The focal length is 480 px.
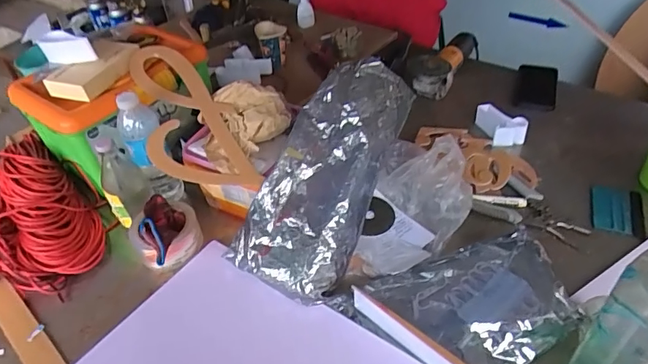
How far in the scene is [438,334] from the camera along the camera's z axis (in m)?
0.622

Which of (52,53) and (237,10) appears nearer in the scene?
(52,53)

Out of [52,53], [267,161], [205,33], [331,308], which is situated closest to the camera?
[331,308]

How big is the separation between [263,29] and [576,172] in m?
0.725

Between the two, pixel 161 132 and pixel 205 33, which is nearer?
pixel 161 132

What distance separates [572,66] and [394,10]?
0.922 meters

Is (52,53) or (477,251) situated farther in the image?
(52,53)

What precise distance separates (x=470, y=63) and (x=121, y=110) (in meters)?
0.808

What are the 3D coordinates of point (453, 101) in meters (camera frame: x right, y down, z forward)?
(0.289, -0.180, 1.063)

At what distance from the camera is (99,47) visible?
0.843 meters

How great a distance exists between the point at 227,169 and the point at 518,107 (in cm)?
63.9

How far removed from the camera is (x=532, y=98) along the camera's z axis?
1.018 meters

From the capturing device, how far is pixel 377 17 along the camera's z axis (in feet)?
4.860

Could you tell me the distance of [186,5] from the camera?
1.634 metres

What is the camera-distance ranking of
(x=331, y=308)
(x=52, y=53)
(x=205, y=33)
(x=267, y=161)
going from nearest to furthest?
(x=331, y=308) < (x=267, y=161) < (x=52, y=53) < (x=205, y=33)

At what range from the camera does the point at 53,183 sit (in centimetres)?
83.3

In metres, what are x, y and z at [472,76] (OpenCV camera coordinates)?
(0.348, -0.249, 1.122)

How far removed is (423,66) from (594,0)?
1266 mm

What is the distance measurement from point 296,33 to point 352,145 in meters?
0.731

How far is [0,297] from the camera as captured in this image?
0.728 m

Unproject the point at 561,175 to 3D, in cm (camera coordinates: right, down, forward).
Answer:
(41.4, -1.1, 83.1)

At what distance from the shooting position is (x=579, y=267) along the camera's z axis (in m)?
0.682

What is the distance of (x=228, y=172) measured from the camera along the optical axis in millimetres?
720
